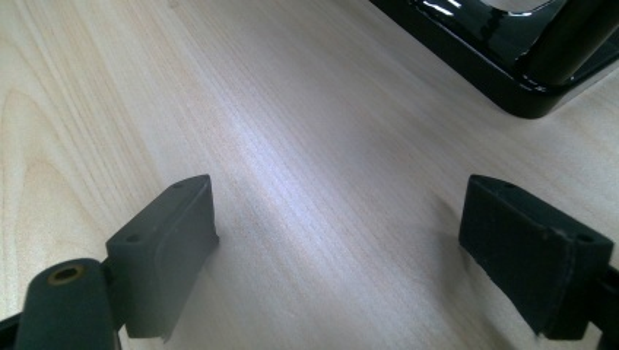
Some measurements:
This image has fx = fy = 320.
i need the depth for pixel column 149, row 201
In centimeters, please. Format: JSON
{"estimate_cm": 10.9}

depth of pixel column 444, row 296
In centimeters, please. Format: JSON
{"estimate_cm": 9.4}

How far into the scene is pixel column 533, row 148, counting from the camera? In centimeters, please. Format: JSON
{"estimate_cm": 11.9}

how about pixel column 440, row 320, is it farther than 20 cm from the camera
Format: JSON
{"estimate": false}

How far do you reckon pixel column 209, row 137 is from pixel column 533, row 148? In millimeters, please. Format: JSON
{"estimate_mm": 123}

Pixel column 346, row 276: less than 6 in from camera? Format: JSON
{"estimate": true}

